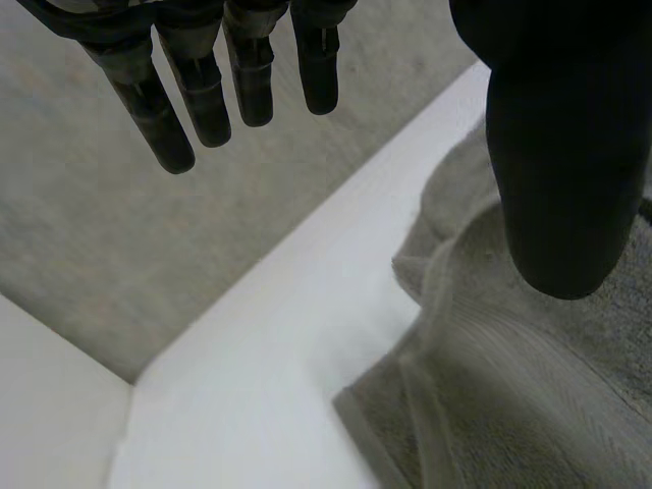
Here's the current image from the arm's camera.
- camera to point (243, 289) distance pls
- 67.8 centimeters or so.
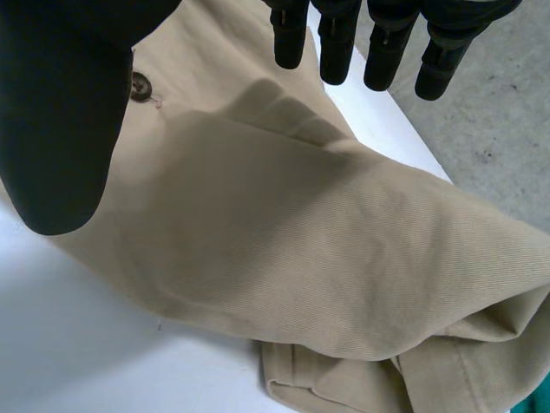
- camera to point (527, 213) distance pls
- 59.2 centimeters or so.
